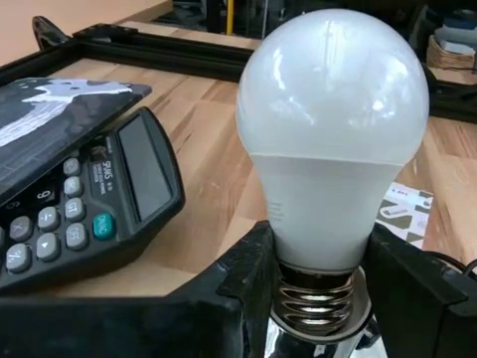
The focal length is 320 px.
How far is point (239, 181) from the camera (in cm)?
25.9
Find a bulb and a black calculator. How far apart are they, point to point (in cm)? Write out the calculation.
Bulb: pixel (332, 100), depth ≈ 7.7 cm
Black calculator: pixel (76, 227), depth ≈ 17.3 cm
Offset across the image ≈ 13.1 cm
Depth offset = 17.3 - 7.7 = 9.6 cm
Straight-line distance = √(offset across the image² + depth offset²) = √(13.1² + 9.6²) = 16.2 cm
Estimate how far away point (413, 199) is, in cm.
25.4
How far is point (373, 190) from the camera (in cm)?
8.8
